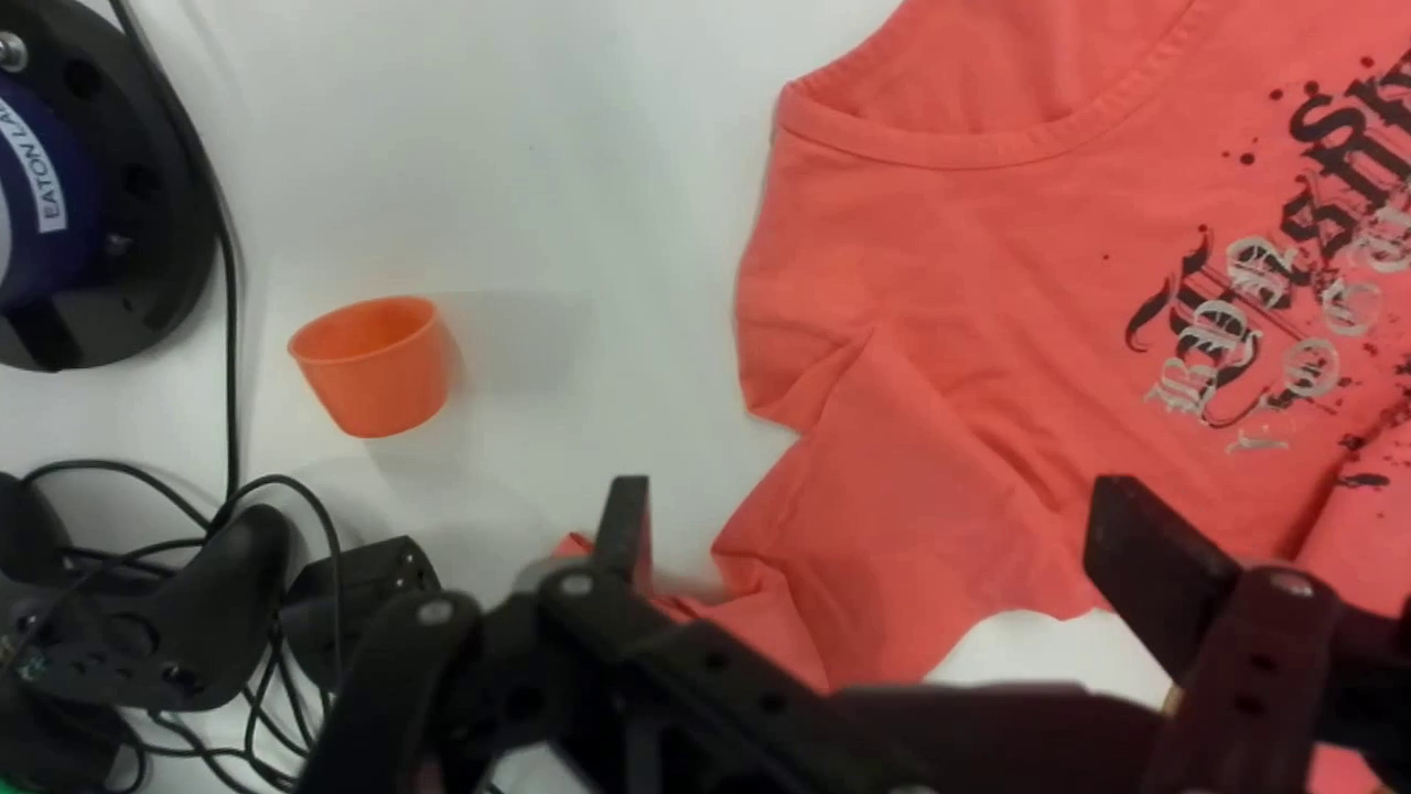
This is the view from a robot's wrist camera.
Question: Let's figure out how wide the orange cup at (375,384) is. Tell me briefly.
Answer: A grasp on the orange cup at (375,384) requires a jaw opening of about 2.1 in.

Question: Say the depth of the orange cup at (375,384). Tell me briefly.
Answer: The depth of the orange cup at (375,384) is 12.2 in.

